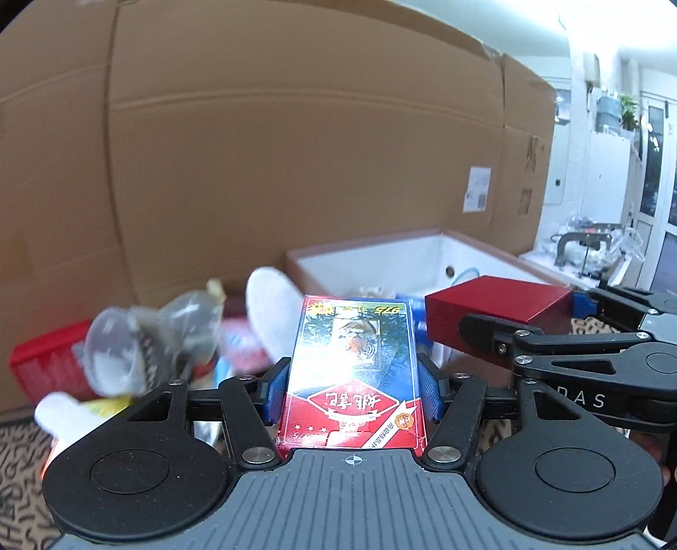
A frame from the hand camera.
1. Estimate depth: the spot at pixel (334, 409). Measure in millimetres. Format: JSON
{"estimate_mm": 114}
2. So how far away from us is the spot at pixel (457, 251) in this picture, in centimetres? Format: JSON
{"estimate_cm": 53.1}
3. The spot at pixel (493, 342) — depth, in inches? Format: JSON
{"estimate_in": 5.1}
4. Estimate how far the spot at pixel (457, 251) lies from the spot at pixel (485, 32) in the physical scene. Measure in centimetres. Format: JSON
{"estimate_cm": 239.6}
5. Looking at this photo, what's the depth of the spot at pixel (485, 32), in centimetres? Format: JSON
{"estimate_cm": 167.9}
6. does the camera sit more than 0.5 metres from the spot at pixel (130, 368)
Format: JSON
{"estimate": false}
